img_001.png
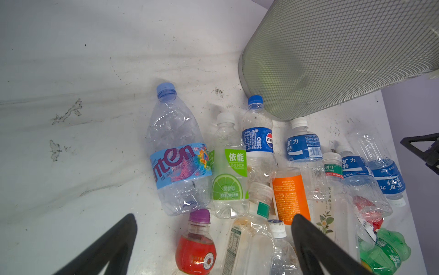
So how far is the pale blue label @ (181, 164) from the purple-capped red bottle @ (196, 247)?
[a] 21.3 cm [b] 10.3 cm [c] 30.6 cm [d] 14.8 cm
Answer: b
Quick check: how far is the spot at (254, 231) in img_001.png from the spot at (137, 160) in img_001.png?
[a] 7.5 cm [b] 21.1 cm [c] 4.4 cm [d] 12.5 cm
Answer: b
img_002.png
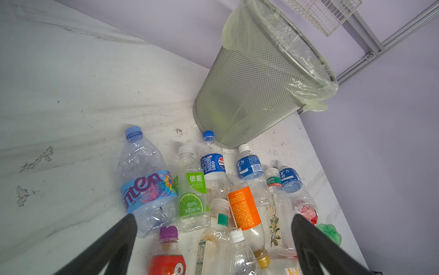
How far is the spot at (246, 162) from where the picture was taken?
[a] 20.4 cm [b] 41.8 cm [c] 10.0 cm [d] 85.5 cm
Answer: b
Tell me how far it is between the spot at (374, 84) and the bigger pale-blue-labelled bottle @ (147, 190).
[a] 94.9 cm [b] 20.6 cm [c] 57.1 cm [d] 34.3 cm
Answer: a
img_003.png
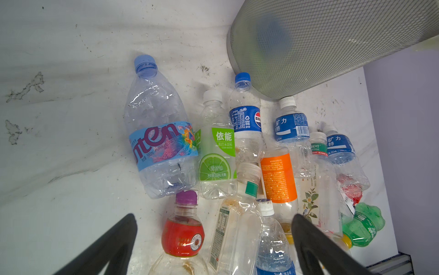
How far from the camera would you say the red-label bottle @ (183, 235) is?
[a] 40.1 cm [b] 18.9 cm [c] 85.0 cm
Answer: b
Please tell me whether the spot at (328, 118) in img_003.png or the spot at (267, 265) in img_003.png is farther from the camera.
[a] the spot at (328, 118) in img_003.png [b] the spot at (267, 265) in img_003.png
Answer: a
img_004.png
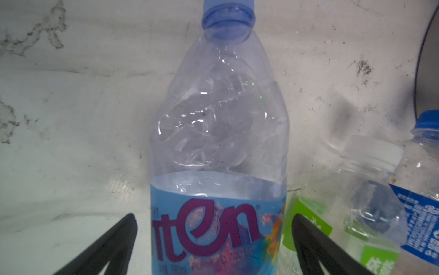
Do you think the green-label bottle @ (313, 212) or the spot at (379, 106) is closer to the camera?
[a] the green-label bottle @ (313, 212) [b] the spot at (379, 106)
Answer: a
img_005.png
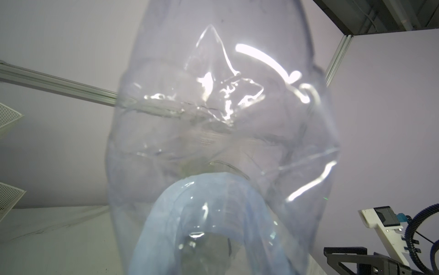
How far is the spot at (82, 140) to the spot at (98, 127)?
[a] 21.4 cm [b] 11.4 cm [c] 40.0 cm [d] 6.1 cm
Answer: d
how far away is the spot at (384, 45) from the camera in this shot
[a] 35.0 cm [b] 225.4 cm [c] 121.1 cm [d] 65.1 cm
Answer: d
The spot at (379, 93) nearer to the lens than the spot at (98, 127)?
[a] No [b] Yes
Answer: a
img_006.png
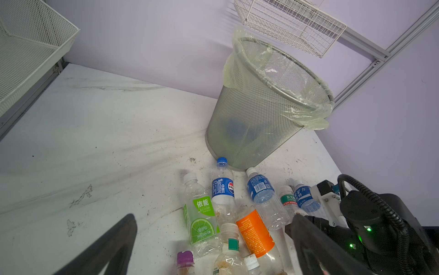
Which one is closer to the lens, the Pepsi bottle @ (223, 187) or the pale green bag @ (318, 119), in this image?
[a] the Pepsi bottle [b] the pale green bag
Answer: b
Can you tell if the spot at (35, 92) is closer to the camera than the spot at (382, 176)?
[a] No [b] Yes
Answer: b
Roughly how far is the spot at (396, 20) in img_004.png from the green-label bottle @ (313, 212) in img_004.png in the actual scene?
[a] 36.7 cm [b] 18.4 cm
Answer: b
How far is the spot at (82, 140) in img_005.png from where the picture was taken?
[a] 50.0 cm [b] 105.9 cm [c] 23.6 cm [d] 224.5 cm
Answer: a
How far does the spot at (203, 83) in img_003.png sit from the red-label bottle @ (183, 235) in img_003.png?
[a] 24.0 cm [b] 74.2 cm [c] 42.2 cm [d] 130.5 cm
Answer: a
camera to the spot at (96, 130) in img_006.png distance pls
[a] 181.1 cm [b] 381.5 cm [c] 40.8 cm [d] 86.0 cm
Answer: c
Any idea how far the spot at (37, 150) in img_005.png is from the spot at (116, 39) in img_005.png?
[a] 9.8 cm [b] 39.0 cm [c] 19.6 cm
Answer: b
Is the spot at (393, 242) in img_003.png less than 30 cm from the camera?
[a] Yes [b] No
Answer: b
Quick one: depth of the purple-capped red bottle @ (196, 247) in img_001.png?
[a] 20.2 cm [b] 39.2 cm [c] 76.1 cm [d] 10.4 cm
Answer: a
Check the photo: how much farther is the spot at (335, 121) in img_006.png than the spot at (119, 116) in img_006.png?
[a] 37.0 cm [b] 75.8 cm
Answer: a
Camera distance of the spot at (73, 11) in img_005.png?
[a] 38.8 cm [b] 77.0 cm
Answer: a
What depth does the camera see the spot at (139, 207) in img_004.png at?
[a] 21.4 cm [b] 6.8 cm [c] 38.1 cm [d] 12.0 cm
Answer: d
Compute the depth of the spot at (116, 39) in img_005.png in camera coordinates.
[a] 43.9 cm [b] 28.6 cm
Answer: a
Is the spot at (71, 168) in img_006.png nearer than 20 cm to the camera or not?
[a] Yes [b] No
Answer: b
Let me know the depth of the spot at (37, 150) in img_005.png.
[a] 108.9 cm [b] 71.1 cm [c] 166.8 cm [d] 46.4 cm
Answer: d
